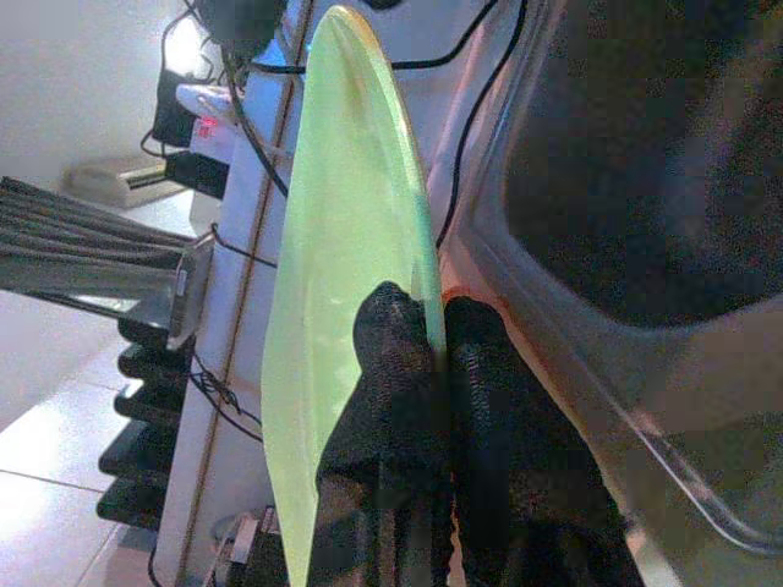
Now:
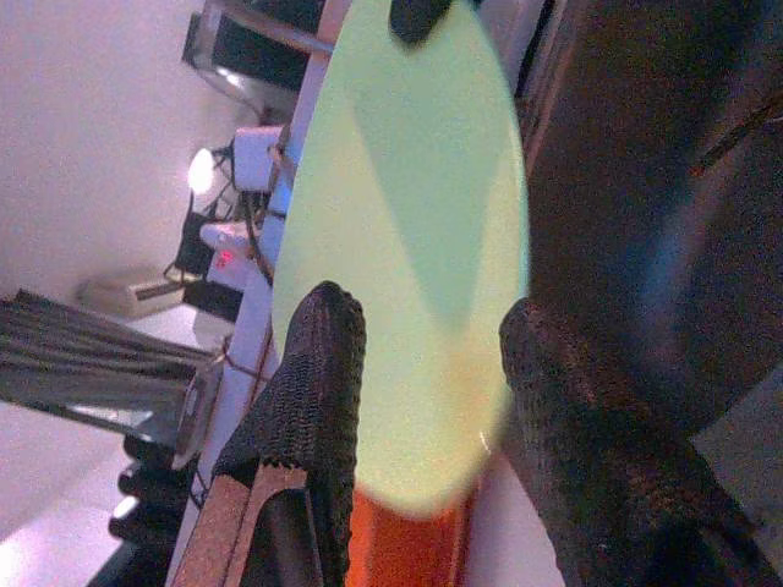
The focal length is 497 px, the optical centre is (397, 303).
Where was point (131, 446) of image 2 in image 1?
[126, 330]
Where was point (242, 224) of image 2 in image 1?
[225, 88]
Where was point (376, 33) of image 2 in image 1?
out of view
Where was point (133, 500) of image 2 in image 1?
[140, 383]
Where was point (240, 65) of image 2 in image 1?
out of view
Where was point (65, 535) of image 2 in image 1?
[77, 413]
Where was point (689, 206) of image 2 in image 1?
[747, 56]
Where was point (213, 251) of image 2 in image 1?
[194, 116]
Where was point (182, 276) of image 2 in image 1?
[163, 149]
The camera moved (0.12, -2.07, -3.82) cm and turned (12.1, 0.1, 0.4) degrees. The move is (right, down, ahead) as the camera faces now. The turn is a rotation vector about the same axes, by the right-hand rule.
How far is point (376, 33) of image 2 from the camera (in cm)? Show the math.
Same point in image 1: out of view, so can't triangulate
Depth ≈ 21.9 cm
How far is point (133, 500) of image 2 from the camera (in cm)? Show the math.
Same point in image 1: (140, 383)
Lens distortion: small
Corrected for the turn = (140, 383) rotated by (-12.1, -0.1, -0.4) degrees = (124, 498)
Shift in x = 124 − 133 = -9 px, too small to triangulate
Depth ≈ 67.5 cm
